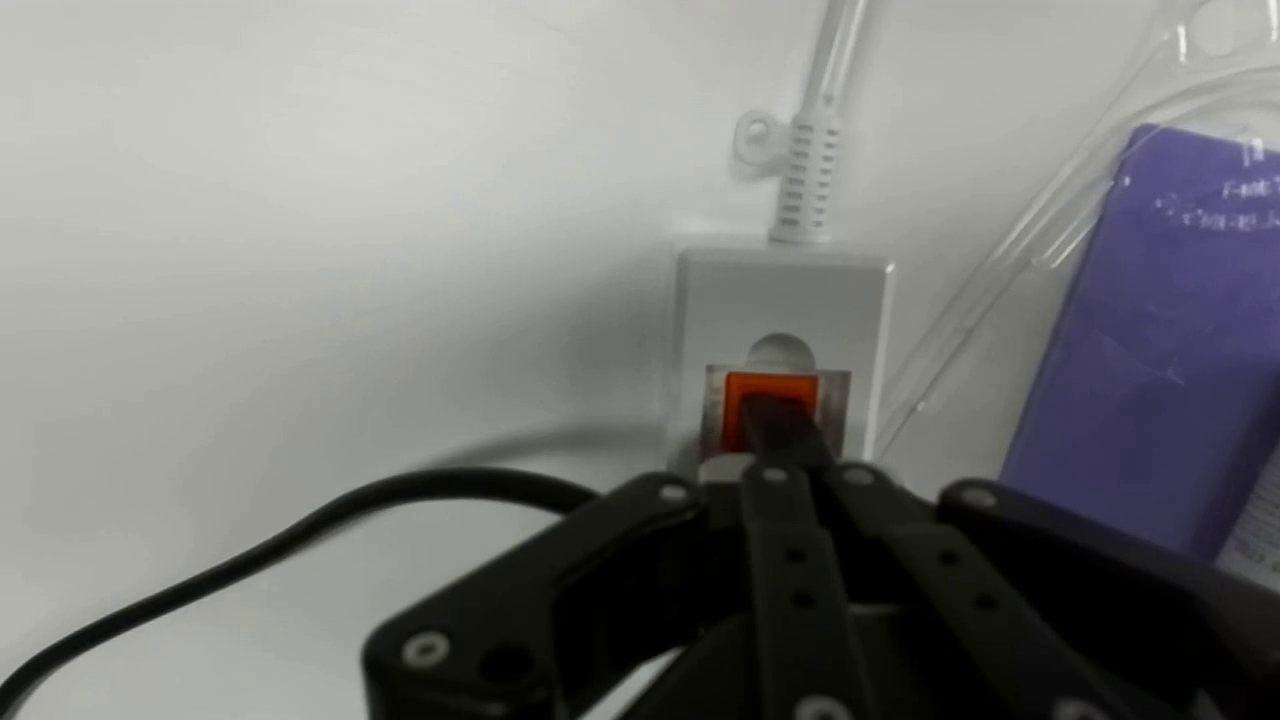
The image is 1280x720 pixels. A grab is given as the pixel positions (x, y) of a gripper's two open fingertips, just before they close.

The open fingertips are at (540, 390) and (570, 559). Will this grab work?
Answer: Yes

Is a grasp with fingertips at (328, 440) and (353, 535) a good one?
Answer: No

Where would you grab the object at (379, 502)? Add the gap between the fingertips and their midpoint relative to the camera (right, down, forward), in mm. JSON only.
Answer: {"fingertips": [[448, 429], [468, 526]], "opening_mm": 31, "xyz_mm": [-54, 34, 215]}

